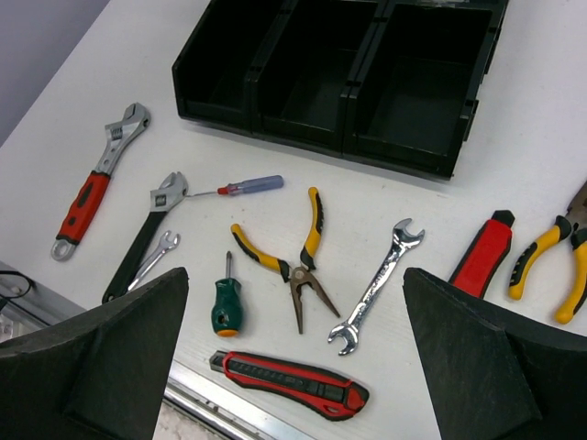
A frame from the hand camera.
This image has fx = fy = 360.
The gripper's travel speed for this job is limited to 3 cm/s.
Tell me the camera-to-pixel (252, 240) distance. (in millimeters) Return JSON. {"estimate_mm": 424}
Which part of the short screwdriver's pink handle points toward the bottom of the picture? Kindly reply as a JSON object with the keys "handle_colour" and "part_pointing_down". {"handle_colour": "green, not pink", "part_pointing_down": "the butt end of the handle"}
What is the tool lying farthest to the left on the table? An adjustable wrench
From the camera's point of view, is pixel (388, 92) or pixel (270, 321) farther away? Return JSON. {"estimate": "pixel (388, 92)"}
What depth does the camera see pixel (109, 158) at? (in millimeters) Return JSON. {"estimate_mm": 519}
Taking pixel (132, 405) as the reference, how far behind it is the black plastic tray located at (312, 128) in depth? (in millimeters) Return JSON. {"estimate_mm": 312}
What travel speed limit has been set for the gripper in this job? 3 cm/s
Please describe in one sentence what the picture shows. Assorted hand tools, including wrenches, pliers, screwdrivers and utility knives, lie on a white table in front of a black container with three compartments, with dark gripper fingers at the lower edge.
